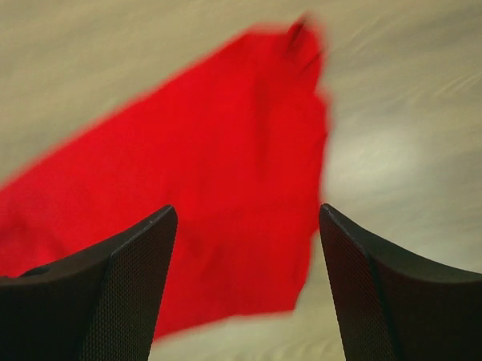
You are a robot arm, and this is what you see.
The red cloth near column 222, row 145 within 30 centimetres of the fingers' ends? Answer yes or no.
yes
